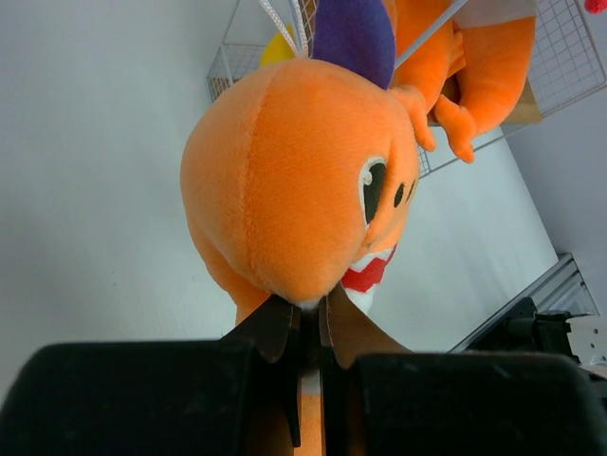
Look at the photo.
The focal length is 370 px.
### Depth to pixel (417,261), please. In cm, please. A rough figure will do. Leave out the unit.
63

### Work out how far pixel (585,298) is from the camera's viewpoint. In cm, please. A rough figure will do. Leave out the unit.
84

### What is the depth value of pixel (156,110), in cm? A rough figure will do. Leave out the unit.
48

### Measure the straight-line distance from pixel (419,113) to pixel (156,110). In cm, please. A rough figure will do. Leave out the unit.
36

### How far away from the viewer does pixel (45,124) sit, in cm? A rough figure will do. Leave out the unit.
42

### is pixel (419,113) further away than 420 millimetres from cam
no

